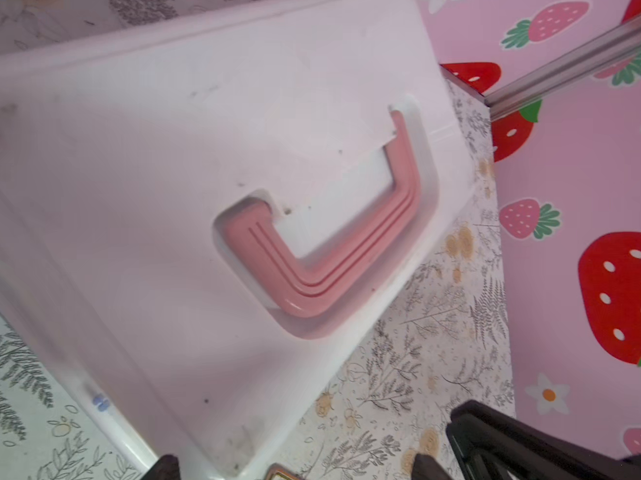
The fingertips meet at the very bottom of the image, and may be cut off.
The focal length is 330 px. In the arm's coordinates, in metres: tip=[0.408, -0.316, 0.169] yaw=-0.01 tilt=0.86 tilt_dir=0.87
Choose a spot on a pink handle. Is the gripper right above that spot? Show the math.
Pink handle: pixel (306, 290)
Where the gripper would land: (248, 448)
Error right in the image ~ 0.025 m
Error up in the image ~ 0.054 m
Image right, in the arm's axes = (cos(yaw), sin(yaw)) = (cos(-0.01), sin(-0.01)) = (1.000, -0.010)
Image up, in the arm's axes = (-sin(yaw), cos(yaw)) = (0.010, 1.000)
Move = error right * image right + error up * image up = 0.025 * (1.000, -0.010) + 0.054 * (0.010, 1.000) = (0.026, 0.054) m
Target = tip + move = (0.408, -0.316) + (0.026, 0.054) = (0.434, -0.262) m
Length of the move = sqrt(0.026**2 + 0.054**2) = 0.060 m
Lined up (within 0.02 m)? 0.060 >= 0.02, so no
